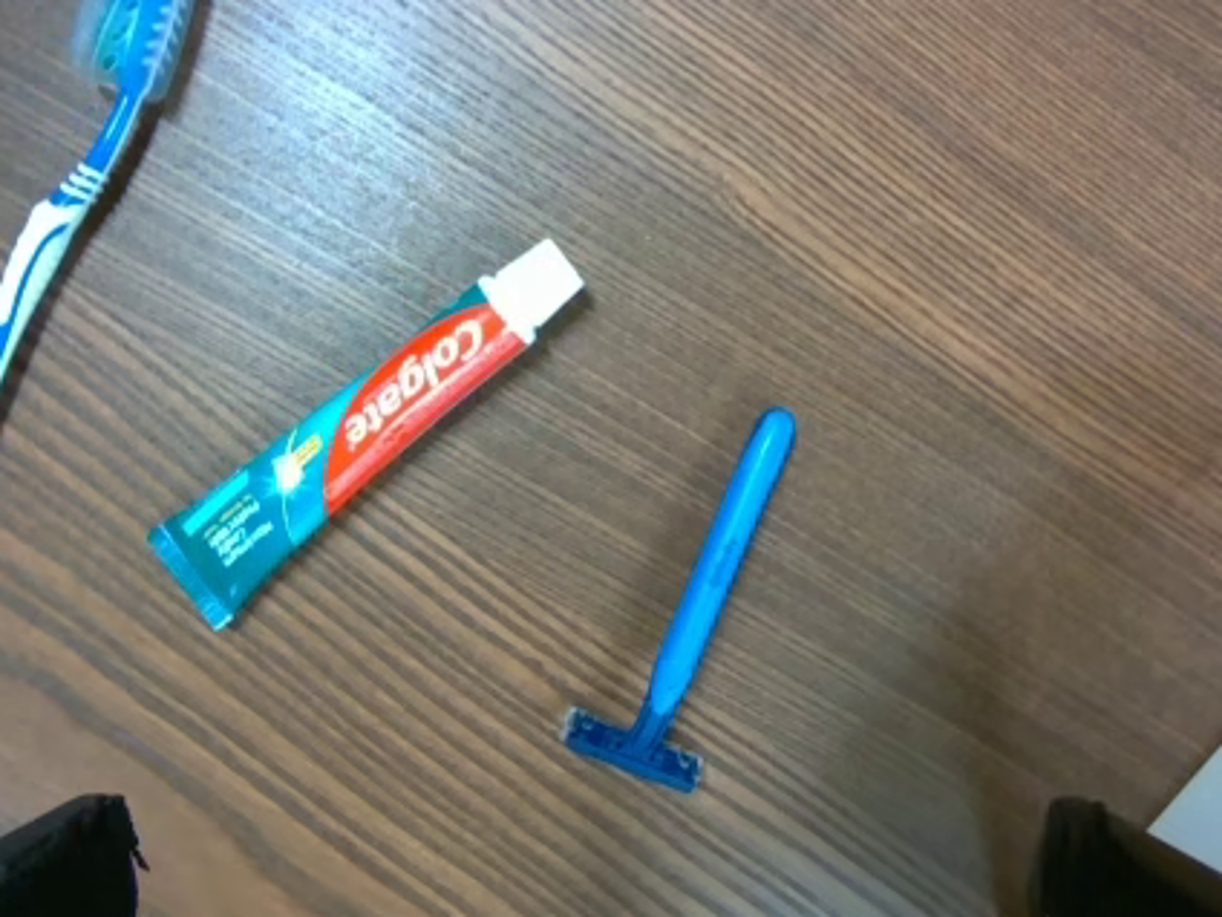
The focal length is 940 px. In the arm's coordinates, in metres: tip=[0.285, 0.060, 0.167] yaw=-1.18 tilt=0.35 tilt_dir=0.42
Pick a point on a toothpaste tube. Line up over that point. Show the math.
Toothpaste tube: pixel (252, 523)
Spot straight below the gripper: (591, 561)
Offset right in the picture ~ -0.095 m
Offset up in the picture ~ 0.012 m
Picture right, in the arm's axes = (cos(yaw), sin(yaw)) = (cos(-1.18), sin(-1.18)) = (0.381, -0.925)
Picture up, in the arm's axes = (-sin(yaw), cos(yaw)) = (0.925, 0.381)
Move = offset right * picture right + offset up * picture up = -0.095 * (0.381, -0.925) + 0.012 * (0.925, 0.381) = (-0.025, 0.092) m
Target = tip + move = (0.285, 0.060) + (-0.025, 0.092) = (0.260, 0.152) m
Length of the move = sqrt((-0.025)**2 + 0.092**2) = 0.095 m
Lined up to begin with (within 0.02 m)? 0.095 >= 0.02, so no
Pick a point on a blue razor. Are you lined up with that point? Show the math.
Blue razor: pixel (635, 751)
Spot straight below the gripper: (591, 561)
Offset right in the picture ~ 0.013 m
Offset up in the picture ~ -0.053 m
Picture right, in the arm's axes = (cos(yaw), sin(yaw)) = (cos(-1.18), sin(-1.18)) = (0.381, -0.925)
Picture up, in the arm's axes = (-sin(yaw), cos(yaw)) = (0.925, 0.381)
Move = offset right * picture right + offset up * picture up = 0.013 * (0.381, -0.925) + (-0.053) * (0.925, 0.381) = (-0.044, -0.032) m
Target = tip + move = (0.285, 0.060) + (-0.044, -0.032) = (0.241, 0.028) m
Length of the move = sqrt((-0.044)**2 + (-0.032)**2) = 0.054 m
Lined up (within 0.02 m)? 0.054 >= 0.02, so no
